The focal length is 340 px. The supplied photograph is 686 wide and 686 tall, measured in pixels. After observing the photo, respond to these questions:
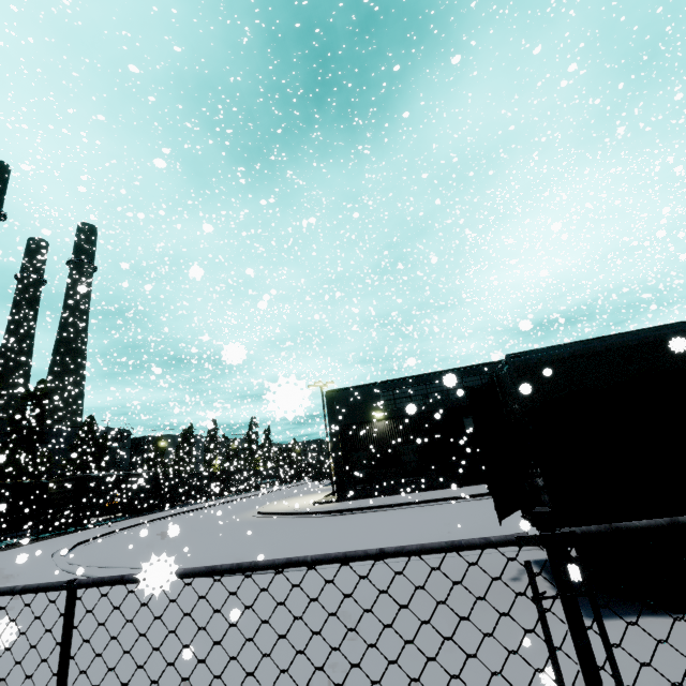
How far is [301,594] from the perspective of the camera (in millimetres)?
6918

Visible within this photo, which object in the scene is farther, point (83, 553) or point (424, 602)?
point (83, 553)

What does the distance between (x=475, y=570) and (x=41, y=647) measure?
26.5 ft

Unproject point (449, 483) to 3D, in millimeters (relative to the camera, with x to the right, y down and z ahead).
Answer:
(7127, 9419, 22922)

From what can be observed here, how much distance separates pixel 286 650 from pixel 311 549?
25.7 feet

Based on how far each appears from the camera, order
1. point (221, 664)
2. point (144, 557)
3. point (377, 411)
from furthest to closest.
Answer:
point (377, 411), point (144, 557), point (221, 664)

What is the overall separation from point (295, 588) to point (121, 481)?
44.4 metres

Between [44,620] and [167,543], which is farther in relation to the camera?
[167,543]

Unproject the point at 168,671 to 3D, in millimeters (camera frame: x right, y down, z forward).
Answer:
(-2372, 4475, 4672)

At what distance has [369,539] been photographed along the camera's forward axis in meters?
12.3

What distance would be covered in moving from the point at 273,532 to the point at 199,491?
40854mm

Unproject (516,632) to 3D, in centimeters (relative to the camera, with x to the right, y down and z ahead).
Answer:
(223, 374, 442)

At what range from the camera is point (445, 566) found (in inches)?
291

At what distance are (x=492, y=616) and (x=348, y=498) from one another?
66.6 ft

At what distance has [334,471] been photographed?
80.4 feet

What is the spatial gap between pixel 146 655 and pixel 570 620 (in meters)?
6.69

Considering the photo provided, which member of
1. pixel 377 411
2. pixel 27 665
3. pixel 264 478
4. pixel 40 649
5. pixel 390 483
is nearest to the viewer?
pixel 27 665

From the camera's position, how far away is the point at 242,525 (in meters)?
21.0

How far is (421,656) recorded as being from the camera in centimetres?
418

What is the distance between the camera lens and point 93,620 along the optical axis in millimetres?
7121

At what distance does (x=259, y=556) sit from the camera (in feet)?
29.9

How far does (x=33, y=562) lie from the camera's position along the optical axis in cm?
1644

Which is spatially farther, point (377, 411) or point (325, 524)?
point (377, 411)
